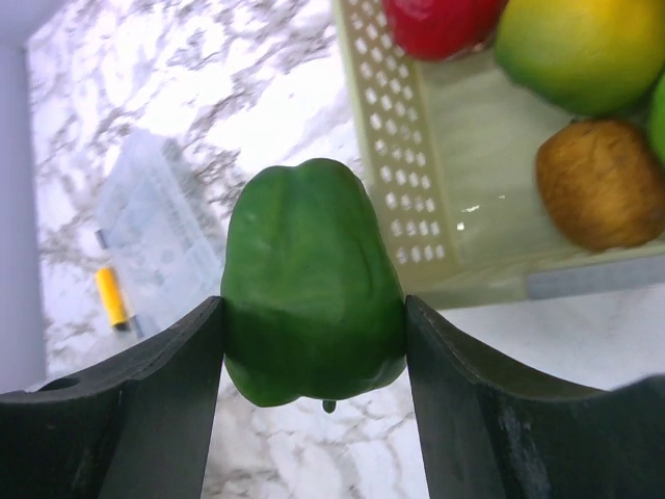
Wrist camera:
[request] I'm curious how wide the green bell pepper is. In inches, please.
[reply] 2.4 inches
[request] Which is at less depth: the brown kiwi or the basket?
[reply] the brown kiwi
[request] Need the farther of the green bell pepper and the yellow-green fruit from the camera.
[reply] the yellow-green fruit
